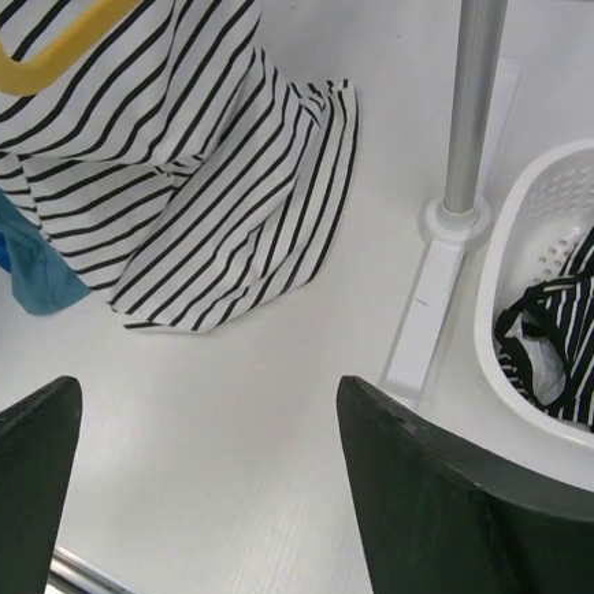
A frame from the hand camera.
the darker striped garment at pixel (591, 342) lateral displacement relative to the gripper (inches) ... right by 11.2
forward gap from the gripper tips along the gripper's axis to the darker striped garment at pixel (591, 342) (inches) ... 6.2
